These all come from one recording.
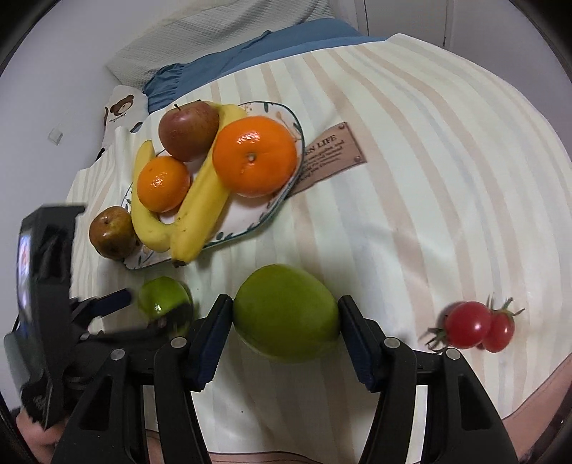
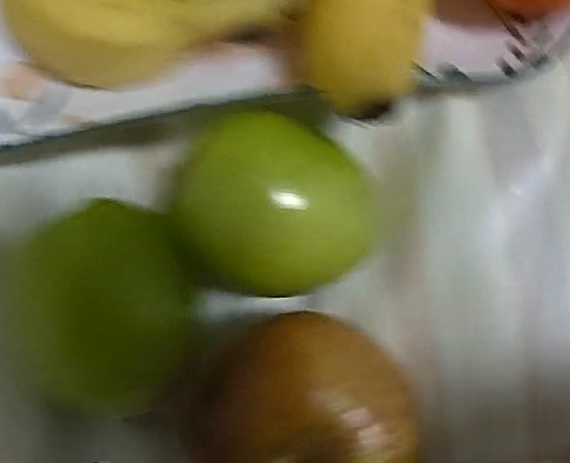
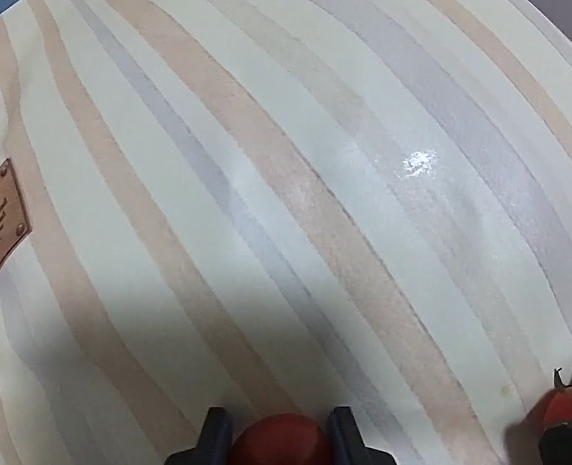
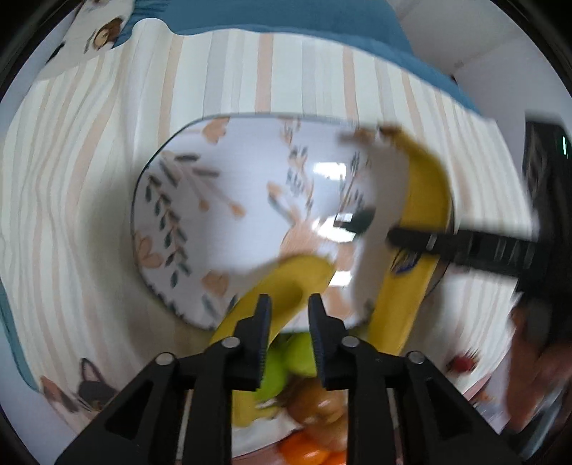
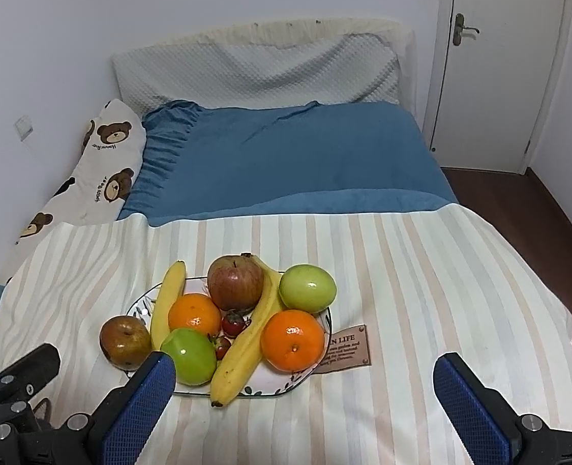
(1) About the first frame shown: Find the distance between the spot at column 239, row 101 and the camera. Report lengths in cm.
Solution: ~23.1 centimeters
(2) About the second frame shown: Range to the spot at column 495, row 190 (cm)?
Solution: ~14.1 centimeters
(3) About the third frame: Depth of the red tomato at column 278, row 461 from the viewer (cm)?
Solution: ~8.8 centimeters
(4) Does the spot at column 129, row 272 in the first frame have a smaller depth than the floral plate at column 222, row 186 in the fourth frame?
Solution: no
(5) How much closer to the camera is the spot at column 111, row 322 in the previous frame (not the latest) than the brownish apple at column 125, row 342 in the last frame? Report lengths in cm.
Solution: 16.6 centimeters
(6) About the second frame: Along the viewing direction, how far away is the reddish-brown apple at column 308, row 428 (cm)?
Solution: ~11.2 centimeters
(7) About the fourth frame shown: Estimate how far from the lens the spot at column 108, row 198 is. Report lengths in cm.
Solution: ~13.4 centimeters
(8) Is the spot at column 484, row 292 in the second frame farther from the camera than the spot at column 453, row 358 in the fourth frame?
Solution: no
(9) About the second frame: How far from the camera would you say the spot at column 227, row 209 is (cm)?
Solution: ~12.6 centimeters
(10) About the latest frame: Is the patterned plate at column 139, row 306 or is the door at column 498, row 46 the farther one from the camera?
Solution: the door
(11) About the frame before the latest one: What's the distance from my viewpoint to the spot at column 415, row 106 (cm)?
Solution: ~18.2 centimeters
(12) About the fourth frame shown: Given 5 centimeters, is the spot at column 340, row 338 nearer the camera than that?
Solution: no
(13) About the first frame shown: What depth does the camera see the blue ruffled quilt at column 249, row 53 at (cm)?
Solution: ~79.6 centimeters
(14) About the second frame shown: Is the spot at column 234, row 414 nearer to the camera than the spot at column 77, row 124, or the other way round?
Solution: the spot at column 234, row 414
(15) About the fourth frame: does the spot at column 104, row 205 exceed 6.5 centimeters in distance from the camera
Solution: yes
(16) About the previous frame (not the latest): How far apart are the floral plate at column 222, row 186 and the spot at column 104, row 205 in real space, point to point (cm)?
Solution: ~10.6 centimeters
